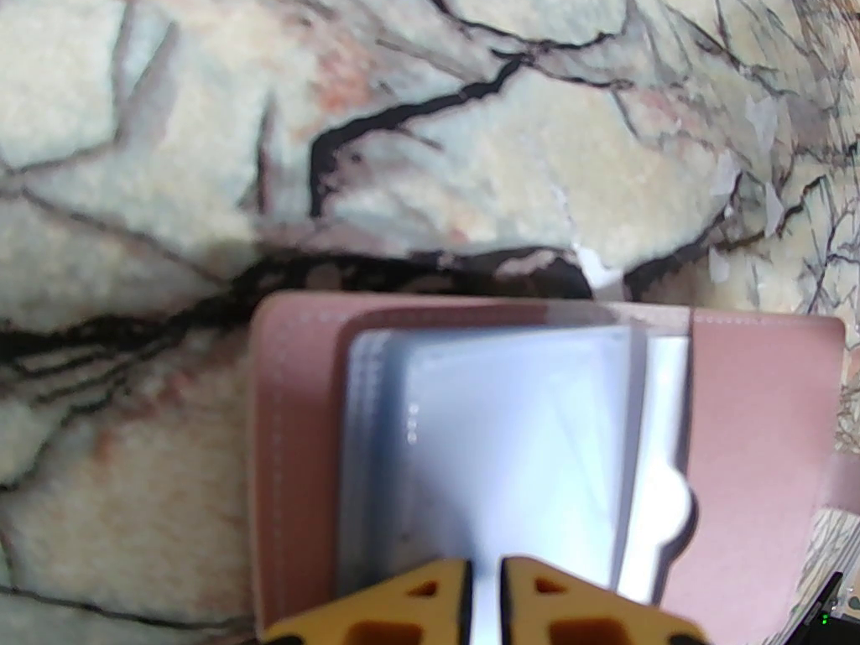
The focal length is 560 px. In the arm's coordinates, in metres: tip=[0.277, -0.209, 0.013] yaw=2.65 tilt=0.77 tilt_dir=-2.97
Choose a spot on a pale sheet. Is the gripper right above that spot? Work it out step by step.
Pale sheet: pixel (502, 433)
Spot straight below the gripper: (429, 541)
Offset right in the picture ≈ 0.005 m
Offset up in the picture ≈ 0.024 m
Picture right, in the arm's axes = (cos(yaw), sin(yaw)) = (cos(2.65), sin(2.65)) = (-0.882, 0.472)
Picture up, in the arm's axes = (-sin(yaw), cos(yaw)) = (-0.472, -0.882)
Move = offset right · picture right + offset up · picture up = 0.005 · (-0.882, 0.472) + 0.024 · (-0.472, -0.882) = (-0.016, -0.019) m
Goal = tip + move = (0.277, -0.209) + (-0.016, -0.019) = (0.261, -0.228) m
Distance to move = √((-0.016)² + (-0.019)²) = 0.025 m
Lined up (within 0.02 m)? 0.025 ≥ 0.02, so no
